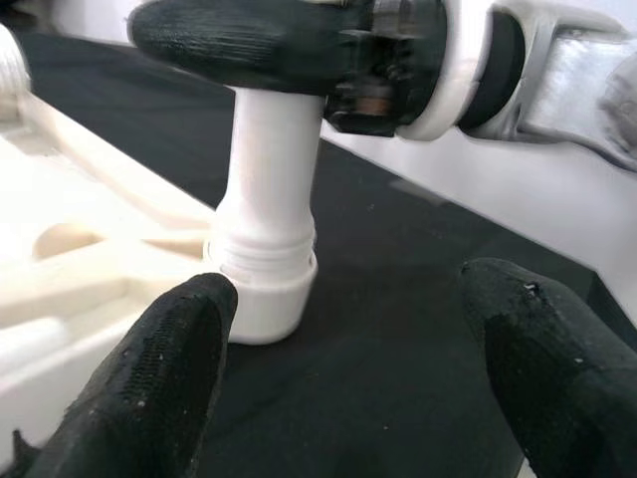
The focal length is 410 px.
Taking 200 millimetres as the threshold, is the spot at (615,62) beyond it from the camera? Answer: No.
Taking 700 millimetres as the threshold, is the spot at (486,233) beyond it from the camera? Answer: No.
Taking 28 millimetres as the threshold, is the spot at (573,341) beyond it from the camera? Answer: Yes.
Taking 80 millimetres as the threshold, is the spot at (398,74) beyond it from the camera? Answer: Yes.
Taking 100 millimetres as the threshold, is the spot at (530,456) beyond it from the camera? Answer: No.
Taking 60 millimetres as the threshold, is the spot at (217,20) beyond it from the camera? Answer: Yes.
